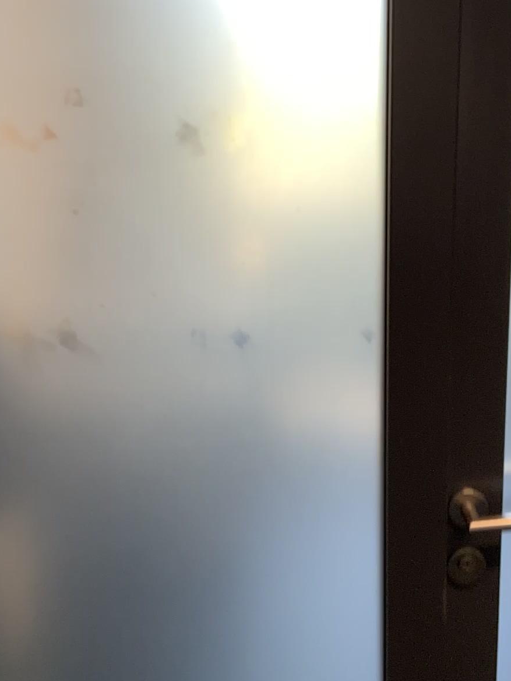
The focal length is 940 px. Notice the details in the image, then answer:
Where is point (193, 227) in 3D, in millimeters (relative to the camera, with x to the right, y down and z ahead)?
(-77, -139, 1152)

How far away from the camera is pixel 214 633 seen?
131 cm

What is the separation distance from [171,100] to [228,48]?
91 millimetres

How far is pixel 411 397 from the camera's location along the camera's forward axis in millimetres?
1165

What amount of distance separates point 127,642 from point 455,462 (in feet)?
1.70

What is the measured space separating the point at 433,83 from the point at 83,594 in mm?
807

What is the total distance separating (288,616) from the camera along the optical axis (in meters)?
1.31

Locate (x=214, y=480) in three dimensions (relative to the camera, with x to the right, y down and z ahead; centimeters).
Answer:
(-5, 18, 124)

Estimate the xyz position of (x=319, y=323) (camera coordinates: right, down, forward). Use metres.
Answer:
(0.08, -0.02, 1.18)

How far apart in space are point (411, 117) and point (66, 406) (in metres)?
0.56

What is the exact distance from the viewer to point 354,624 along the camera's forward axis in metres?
1.31

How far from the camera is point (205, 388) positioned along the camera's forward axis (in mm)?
1205

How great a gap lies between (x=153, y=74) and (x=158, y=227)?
0.59ft

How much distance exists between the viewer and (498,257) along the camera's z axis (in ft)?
3.81

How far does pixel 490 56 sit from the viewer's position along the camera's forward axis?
1.08 metres

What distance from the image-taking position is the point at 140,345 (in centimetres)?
119

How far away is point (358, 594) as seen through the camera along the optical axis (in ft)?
4.24
